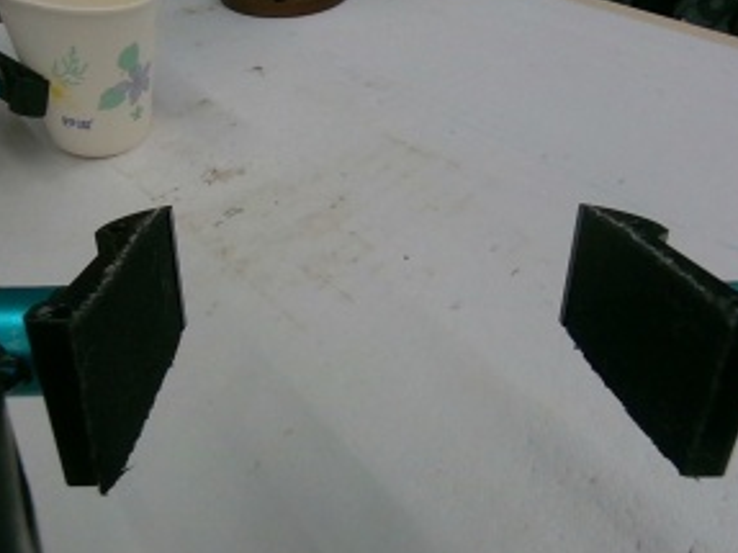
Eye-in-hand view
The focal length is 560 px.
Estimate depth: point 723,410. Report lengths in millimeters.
roughly 79 mm
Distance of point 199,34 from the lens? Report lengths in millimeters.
roughly 392 mm
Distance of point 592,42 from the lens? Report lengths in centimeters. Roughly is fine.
roughly 39 cm
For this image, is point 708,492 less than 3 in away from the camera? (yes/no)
no
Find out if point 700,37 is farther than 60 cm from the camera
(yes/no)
no
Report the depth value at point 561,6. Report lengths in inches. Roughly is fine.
roughly 17 in
